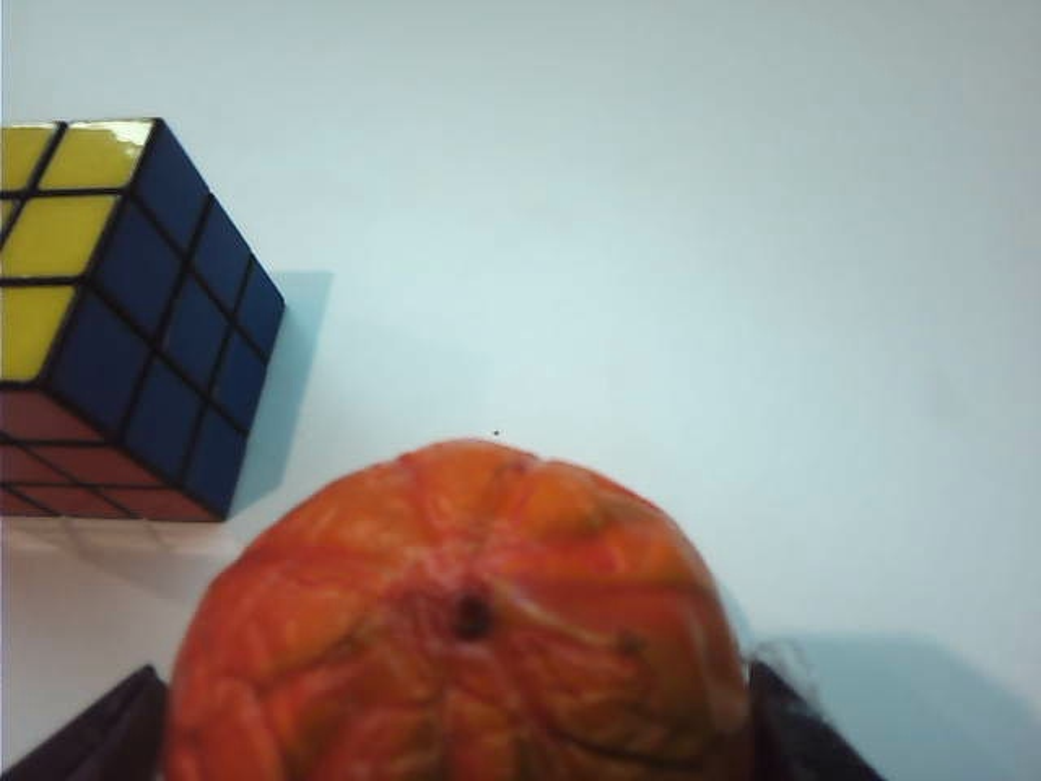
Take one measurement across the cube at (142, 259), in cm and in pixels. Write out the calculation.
True size ≈ 7.8 cm
Endpoints: (142, 119), (142, 516)
Size in pixels = 516 - 119 = 397 px
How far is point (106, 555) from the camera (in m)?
0.156
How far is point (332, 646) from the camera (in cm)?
7.4
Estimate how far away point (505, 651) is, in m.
0.074
